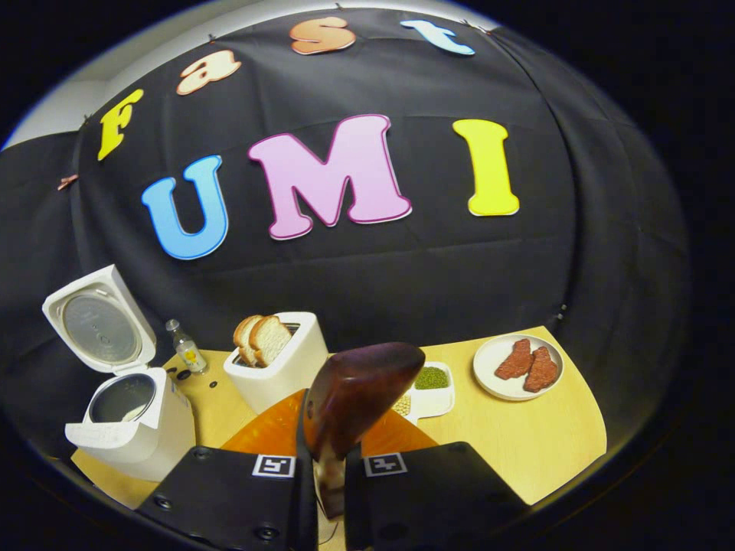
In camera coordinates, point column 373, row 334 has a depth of 69.2 cm.
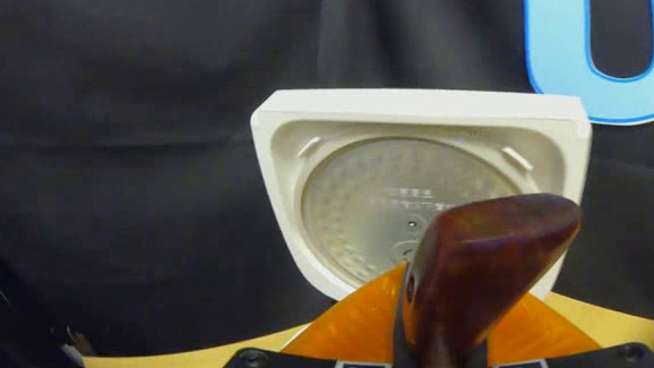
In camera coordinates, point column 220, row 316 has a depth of 103.7 cm.
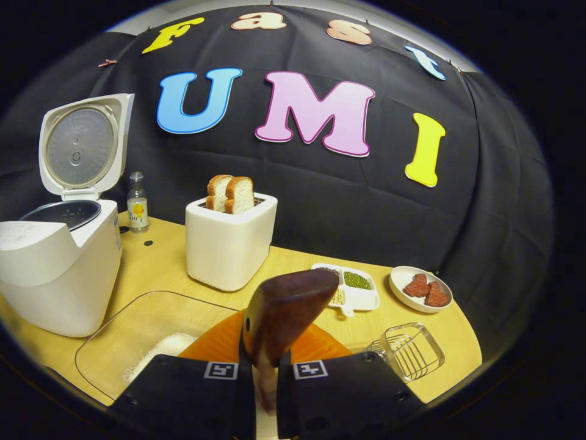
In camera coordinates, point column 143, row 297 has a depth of 23.8 cm.
